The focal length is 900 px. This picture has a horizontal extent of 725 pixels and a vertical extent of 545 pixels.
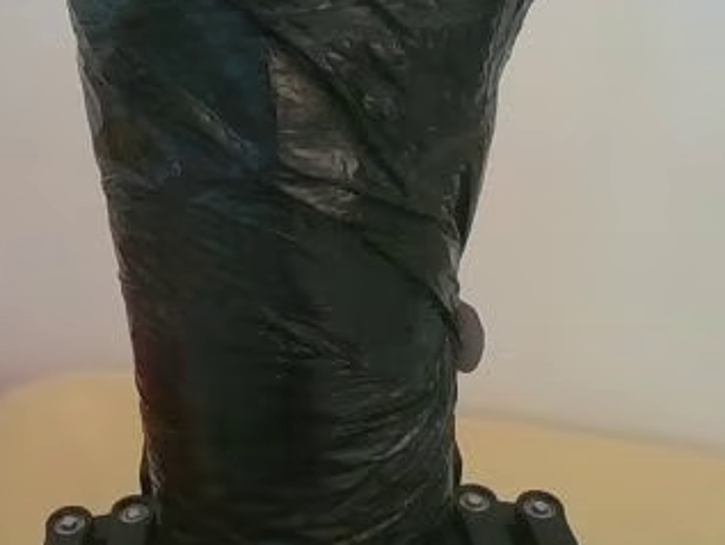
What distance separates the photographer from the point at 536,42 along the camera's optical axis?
296mm

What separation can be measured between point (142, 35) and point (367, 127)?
27 mm

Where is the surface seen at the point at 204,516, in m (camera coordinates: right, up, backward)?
(-0.023, -0.035, -0.127)

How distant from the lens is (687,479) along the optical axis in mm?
360

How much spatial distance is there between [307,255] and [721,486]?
0.30 meters

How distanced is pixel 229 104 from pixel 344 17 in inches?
0.60

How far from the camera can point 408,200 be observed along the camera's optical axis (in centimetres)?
10.9

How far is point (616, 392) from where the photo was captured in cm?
36.5

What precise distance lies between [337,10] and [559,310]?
26.8 centimetres

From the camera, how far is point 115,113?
0.336 ft

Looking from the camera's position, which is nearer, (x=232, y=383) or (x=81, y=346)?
(x=232, y=383)

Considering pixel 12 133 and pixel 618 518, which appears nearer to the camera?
pixel 12 133

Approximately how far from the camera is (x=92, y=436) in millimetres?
339

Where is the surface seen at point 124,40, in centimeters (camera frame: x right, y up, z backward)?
(-2.6, 2.6, -9.7)

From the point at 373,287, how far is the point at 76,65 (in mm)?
230

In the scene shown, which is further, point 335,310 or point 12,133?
point 12,133

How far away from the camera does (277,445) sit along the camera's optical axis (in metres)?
0.12

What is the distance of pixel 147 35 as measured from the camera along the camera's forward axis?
0.10 metres

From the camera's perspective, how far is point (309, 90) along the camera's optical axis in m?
0.10

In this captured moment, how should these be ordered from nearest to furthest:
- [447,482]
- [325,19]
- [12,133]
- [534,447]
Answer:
[325,19] → [447,482] → [12,133] → [534,447]

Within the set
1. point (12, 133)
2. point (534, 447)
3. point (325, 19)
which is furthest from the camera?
point (534, 447)

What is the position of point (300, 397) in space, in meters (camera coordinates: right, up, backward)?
(-0.008, -0.016, -0.115)

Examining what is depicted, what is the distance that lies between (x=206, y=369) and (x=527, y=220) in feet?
0.76
